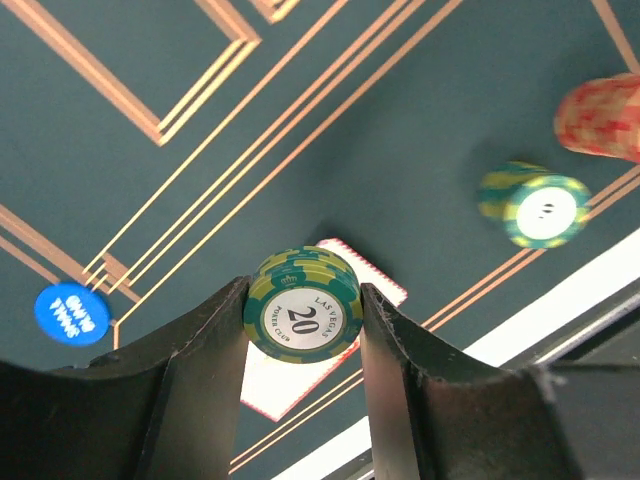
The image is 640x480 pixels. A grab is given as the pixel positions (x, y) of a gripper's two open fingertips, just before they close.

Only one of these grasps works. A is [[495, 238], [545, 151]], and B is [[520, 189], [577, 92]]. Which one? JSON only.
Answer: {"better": "A", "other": "finger_hits_object"}

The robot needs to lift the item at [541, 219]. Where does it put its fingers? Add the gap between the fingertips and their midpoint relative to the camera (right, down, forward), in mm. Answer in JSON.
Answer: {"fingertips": [[499, 250], [540, 135]], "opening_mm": 69, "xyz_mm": [115, -28, 225]}

